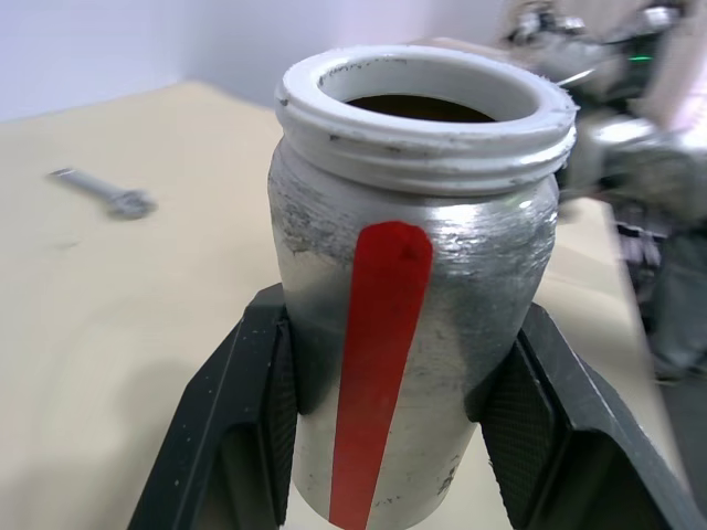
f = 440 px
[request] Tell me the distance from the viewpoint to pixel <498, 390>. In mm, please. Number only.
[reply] 76
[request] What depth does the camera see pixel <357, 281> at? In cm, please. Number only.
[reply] 6
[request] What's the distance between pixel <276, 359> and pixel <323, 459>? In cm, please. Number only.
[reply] 3
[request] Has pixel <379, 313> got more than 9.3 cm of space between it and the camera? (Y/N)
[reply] N.
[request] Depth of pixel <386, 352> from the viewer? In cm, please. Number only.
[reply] 6
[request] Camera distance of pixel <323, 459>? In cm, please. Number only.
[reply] 8
